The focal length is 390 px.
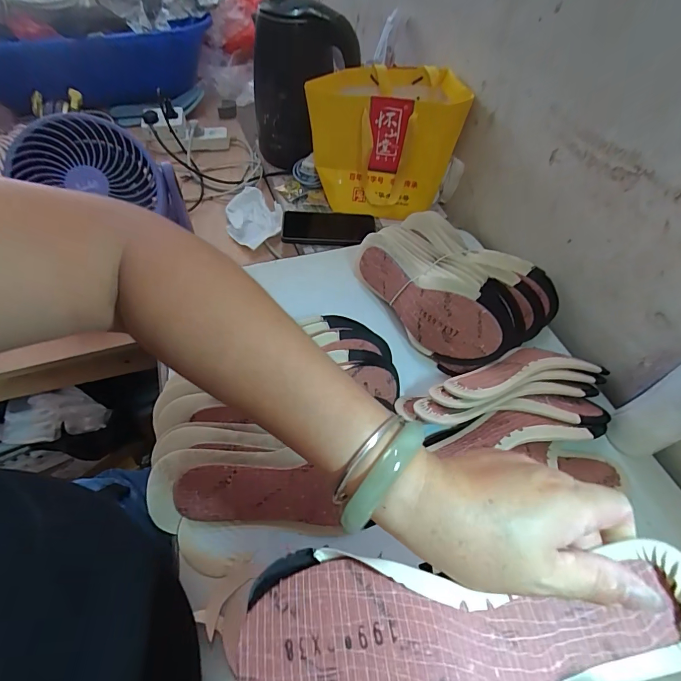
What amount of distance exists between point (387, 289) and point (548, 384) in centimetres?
23.0

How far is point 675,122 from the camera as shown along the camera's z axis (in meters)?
0.380

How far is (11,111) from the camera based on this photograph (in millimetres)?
886

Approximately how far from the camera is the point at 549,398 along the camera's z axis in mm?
439

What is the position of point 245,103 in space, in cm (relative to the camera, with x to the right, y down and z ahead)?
(-25.4, -63.6, 105.8)

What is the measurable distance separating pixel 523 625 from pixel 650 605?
0.063 metres

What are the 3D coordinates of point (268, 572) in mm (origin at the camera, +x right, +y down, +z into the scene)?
(-40, 128, 218)

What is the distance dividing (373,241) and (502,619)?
0.466 m

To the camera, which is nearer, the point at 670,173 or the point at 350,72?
the point at 670,173

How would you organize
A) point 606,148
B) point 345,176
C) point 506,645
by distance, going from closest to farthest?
point 506,645 < point 606,148 < point 345,176

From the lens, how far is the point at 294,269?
0.636 meters

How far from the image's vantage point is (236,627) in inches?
13.18

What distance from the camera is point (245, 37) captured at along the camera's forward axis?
3.610 feet

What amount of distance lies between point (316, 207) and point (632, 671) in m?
0.685

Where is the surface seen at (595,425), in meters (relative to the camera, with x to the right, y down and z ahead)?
(0.272, 0.091, 0.422)

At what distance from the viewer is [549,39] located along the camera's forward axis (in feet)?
1.613

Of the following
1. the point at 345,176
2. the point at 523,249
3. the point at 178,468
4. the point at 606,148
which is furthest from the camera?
the point at 345,176

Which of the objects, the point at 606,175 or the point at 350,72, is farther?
the point at 350,72

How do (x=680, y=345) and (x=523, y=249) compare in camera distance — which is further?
(x=523, y=249)

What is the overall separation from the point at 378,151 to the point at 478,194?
184 millimetres

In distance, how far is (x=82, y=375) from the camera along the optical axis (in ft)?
1.988

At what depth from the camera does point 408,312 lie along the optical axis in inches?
20.04

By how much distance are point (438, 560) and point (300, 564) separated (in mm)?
74
